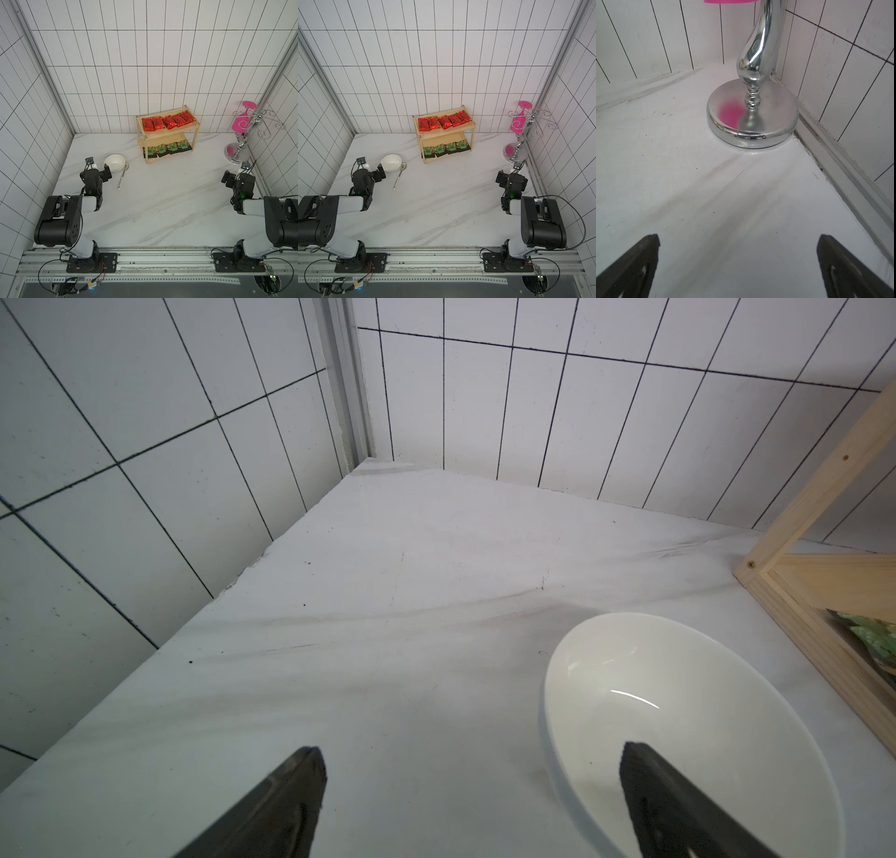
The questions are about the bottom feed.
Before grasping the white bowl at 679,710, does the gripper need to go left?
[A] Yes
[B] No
[B] No

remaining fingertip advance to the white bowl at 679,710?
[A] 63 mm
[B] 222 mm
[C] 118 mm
[A] 63 mm

